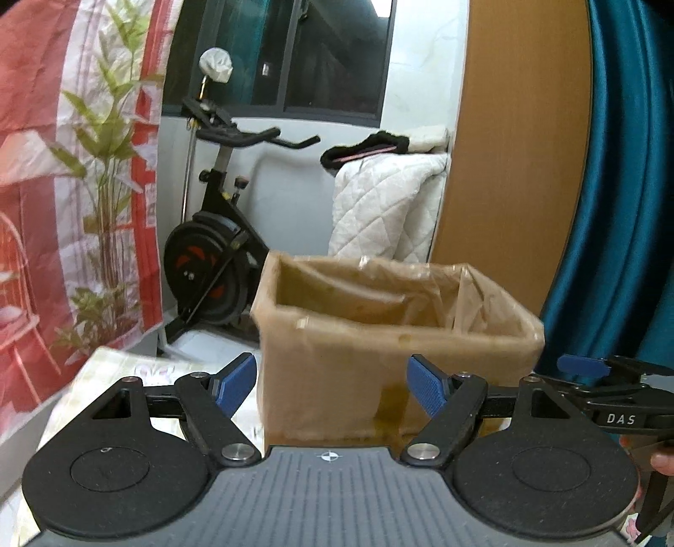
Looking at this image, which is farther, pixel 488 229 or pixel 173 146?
pixel 173 146

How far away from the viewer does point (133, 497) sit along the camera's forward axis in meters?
0.04

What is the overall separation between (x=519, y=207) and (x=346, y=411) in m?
0.60

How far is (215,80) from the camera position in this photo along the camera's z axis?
1398 mm

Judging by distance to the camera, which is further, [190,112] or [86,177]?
[190,112]

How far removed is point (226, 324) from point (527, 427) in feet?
4.87

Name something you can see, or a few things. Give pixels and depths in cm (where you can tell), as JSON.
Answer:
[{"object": "brown cardboard box", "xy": [379, 349], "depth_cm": 24.5}, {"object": "black exercise bike", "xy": [215, 261], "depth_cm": 124.7}, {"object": "red printed backdrop", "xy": [63, 189]}, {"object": "floral tablecloth", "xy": [105, 370], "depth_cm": 43.2}, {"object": "white quilt", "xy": [388, 206], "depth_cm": 81.8}, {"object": "wooden panel", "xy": [518, 147], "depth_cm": 56.7}]

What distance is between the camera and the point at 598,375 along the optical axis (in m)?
0.20

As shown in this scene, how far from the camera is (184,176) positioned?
4.917 feet

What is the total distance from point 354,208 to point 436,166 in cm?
27.1

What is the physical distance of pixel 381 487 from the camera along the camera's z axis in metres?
0.05

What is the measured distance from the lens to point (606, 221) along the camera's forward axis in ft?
1.77

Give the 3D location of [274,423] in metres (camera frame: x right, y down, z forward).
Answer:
(-0.061, 0.131, 0.275)

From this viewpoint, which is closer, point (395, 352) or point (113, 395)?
point (113, 395)

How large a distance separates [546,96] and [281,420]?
787 millimetres

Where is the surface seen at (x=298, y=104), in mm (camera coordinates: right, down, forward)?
(-212, -929, 1444)

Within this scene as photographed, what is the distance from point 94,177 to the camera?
2.210 ft

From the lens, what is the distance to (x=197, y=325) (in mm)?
1459
